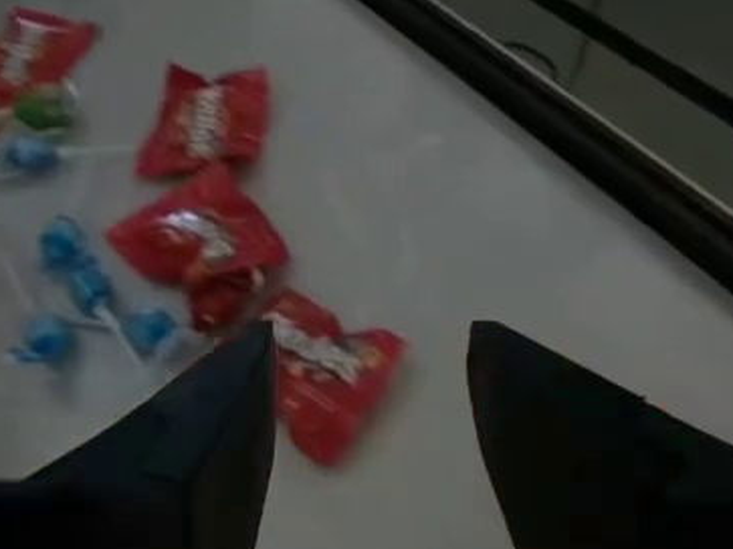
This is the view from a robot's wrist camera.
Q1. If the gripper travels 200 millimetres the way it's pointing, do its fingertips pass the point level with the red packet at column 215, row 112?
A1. No.

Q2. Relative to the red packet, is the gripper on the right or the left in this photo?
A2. Right.

